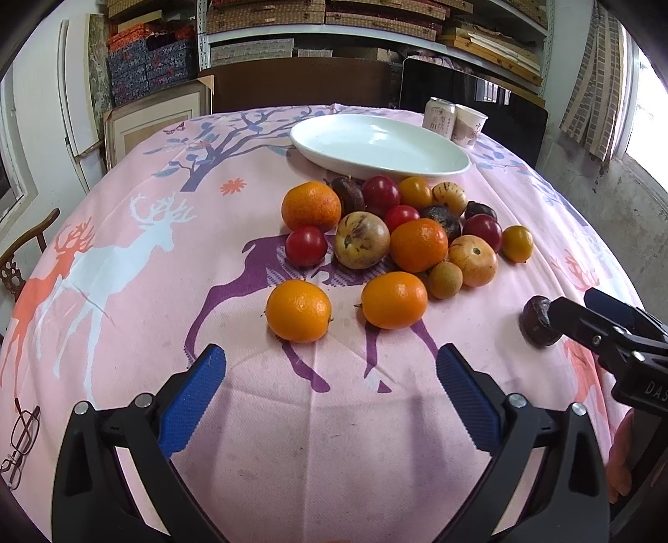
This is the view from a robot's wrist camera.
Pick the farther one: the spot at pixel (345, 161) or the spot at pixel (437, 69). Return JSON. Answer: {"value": "spot at pixel (437, 69)"}
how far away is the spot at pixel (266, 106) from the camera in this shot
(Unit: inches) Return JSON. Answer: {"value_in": 38.1}
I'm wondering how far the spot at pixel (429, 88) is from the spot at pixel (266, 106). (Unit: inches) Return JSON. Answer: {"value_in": 29.8}
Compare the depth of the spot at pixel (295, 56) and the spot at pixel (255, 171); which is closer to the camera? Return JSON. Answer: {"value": "spot at pixel (255, 171)"}
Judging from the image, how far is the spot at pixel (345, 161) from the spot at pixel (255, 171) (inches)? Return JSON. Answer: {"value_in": 4.7}
